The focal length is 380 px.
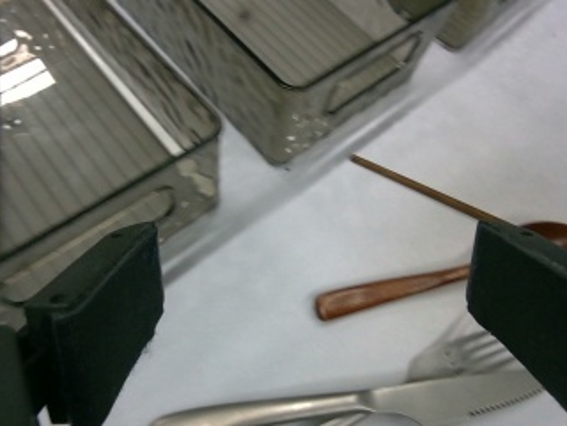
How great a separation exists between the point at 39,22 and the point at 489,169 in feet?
1.155

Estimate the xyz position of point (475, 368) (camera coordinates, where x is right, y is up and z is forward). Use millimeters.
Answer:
(111, -90, 220)

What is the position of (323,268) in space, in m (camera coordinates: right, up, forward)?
(0.024, -0.034, 0.234)

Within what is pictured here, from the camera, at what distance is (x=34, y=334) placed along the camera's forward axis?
6.3cm

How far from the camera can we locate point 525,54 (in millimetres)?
341

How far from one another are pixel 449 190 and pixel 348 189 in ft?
0.242

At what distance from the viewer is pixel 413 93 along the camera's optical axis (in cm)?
30.4

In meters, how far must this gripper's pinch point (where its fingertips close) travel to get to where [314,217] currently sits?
0.136

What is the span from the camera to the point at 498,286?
0.087 m

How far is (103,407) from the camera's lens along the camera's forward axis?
0.072 m

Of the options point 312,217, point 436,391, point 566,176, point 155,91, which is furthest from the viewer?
point 566,176

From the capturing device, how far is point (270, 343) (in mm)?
212

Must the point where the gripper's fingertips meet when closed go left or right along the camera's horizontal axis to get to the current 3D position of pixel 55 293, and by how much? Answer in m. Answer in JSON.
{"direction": "left", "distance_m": 0.050}

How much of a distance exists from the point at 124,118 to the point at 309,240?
14.8cm

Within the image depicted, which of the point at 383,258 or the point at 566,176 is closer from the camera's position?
the point at 383,258

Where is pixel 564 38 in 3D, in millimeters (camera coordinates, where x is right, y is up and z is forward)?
(264, 164, 357)

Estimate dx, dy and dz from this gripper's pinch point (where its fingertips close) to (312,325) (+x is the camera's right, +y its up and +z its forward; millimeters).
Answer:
(6, -58, 107)

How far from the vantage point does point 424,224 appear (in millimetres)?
256

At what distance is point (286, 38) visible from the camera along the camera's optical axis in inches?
12.14

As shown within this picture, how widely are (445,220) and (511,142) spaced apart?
9.7 cm

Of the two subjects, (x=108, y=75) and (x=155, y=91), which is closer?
(x=155, y=91)

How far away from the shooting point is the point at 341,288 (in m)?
0.230

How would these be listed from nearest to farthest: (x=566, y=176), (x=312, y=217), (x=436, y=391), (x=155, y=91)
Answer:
1. (x=436, y=391)
2. (x=155, y=91)
3. (x=312, y=217)
4. (x=566, y=176)

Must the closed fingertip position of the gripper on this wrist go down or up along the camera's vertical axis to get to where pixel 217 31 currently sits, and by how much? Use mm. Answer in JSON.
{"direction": "up", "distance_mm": 106}

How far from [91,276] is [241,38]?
0.275 metres

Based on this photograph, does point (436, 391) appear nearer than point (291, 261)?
Yes

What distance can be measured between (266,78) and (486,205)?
0.179 meters
